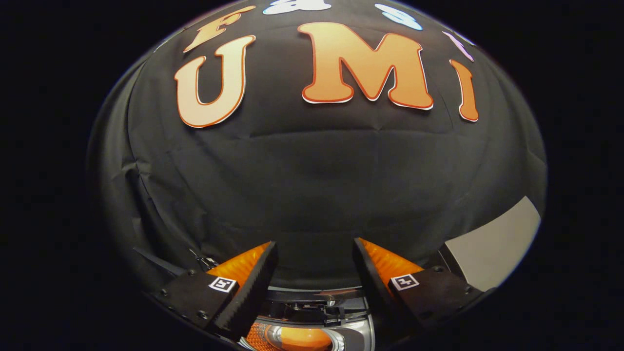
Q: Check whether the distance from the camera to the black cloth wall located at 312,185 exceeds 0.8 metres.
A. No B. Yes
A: A
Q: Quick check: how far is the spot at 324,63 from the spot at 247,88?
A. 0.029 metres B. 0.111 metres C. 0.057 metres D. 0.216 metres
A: D
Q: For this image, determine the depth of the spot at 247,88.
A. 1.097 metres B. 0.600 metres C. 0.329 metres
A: C
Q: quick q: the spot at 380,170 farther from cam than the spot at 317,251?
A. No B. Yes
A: A
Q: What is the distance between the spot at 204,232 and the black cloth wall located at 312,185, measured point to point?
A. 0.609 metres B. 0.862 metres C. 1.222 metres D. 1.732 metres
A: A
